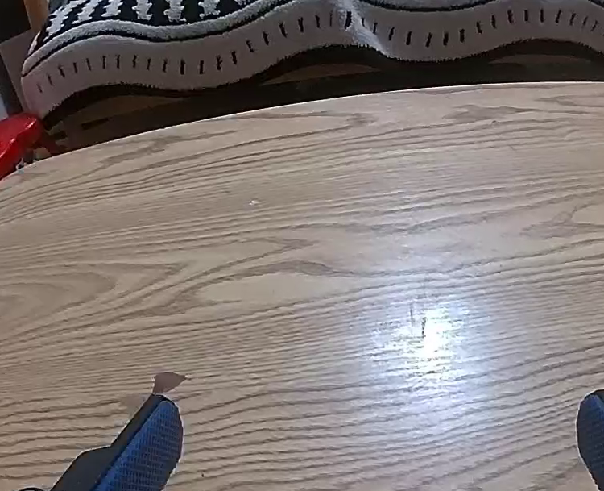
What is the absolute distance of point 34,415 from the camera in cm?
25.2

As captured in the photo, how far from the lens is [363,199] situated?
1.107 ft

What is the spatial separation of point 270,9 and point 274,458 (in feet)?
2.441

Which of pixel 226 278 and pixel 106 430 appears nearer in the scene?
pixel 106 430

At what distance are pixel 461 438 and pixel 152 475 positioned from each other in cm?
15.9

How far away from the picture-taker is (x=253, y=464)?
21.5cm

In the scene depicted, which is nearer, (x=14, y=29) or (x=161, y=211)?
(x=161, y=211)

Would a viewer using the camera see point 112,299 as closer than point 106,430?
No

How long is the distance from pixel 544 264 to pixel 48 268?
1.134 ft

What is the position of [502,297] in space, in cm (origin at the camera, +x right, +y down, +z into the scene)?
(11.1, 2.9, 25.9)

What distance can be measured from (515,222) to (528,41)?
656mm

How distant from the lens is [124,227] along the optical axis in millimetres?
360

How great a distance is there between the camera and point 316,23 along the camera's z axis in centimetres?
77.7

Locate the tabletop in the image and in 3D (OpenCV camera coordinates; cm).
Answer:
[453, 236], at (9.4, -0.6, 29.8)

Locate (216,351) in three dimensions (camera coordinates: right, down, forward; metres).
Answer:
(-0.048, 0.057, 0.267)

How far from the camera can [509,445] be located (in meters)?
0.198

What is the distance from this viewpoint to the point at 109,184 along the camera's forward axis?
40.8 cm

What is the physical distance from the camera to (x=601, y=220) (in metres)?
0.287
